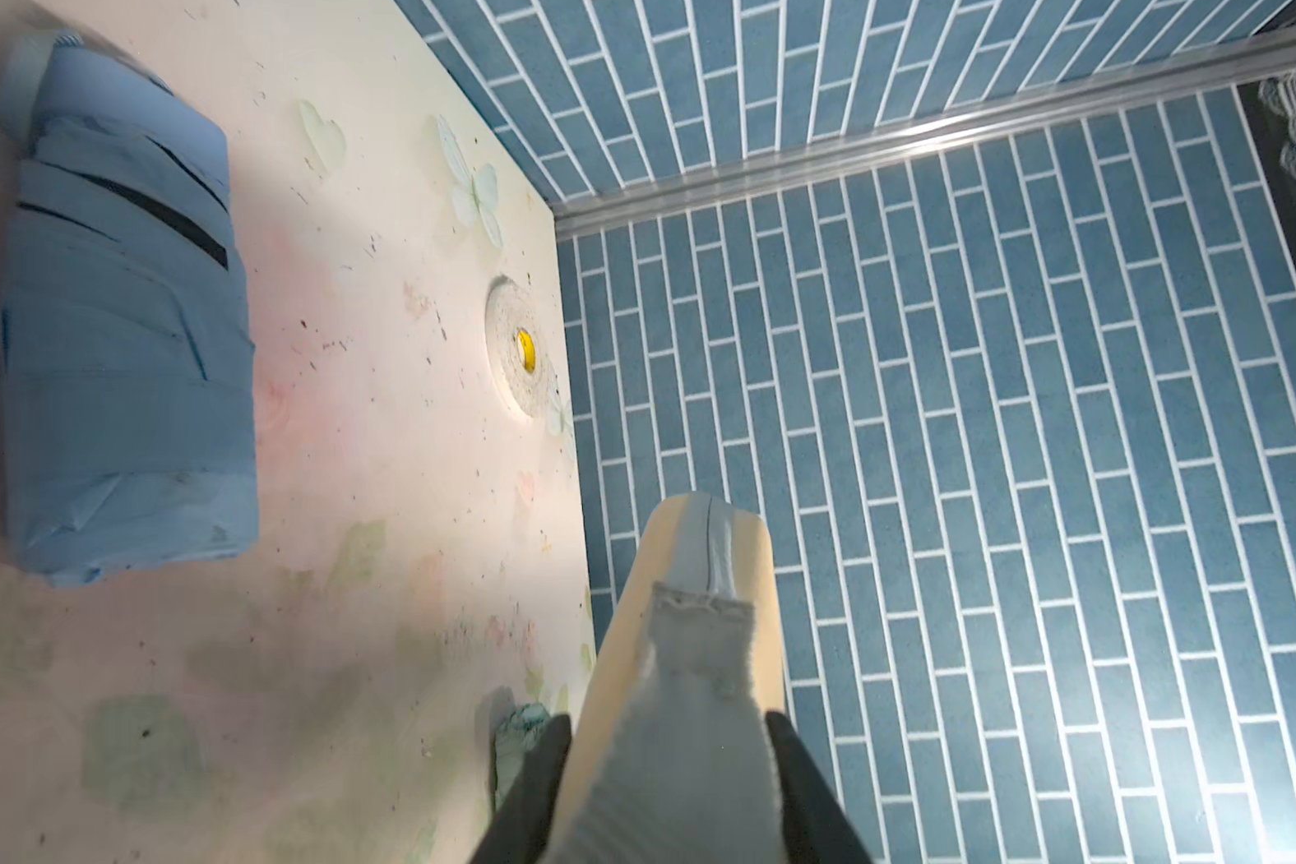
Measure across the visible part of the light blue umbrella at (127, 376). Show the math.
Real size ≈ 15.9 cm
Opposite edges: (119, 59), (132, 568)
Apparent size = √((132 - 119)² + (568 - 59)²) = 509 px
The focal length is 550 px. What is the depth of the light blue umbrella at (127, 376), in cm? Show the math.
Distance from the camera = focal length × real size / apparent size = 550 × 15.9 / 509 = 17.2 cm
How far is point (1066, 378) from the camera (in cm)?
64.4
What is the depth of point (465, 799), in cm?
35.0
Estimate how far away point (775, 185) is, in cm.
72.3
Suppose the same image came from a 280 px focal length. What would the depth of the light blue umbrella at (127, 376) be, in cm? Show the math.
Distance from the camera = focal length × real size / apparent size = 280 × 15.9 / 509 = 8.7 cm
